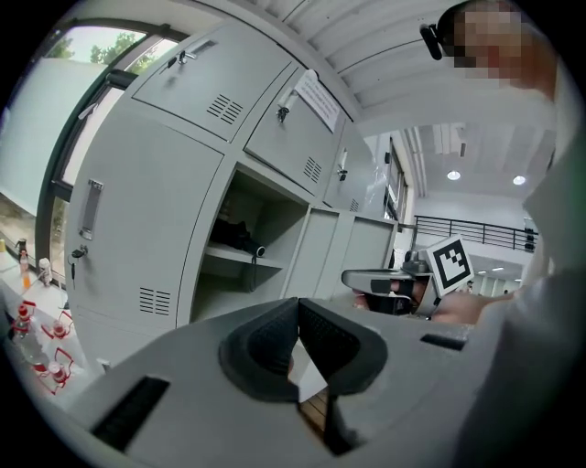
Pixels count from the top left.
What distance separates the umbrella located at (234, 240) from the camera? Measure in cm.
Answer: 42.2 cm
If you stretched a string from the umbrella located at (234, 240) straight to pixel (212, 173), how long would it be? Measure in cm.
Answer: 23.0 cm
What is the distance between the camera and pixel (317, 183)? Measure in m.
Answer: 0.432 m
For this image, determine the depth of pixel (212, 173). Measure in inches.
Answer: 9.8 in
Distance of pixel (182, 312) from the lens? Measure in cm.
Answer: 23.6 cm
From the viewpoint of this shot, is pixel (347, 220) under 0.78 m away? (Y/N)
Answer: Y
